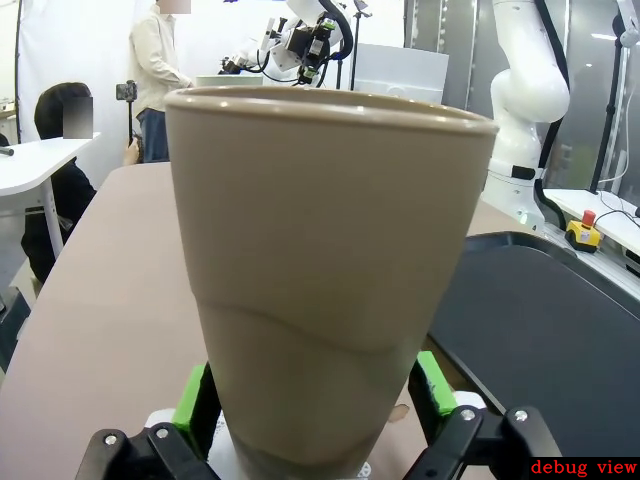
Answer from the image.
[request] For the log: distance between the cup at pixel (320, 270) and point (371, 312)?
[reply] 1.5 cm
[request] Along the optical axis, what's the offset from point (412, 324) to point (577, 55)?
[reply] 202.4 cm
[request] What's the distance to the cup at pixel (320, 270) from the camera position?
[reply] 6.2 cm
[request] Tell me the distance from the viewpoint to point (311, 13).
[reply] 63.7 cm
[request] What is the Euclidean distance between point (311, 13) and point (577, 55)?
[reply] 278.4 cm
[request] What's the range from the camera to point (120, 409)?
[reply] 16.3 cm
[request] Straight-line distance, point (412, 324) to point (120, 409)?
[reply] 17.1 cm
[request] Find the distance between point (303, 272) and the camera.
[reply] 6.2 cm
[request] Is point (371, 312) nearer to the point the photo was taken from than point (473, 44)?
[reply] yes
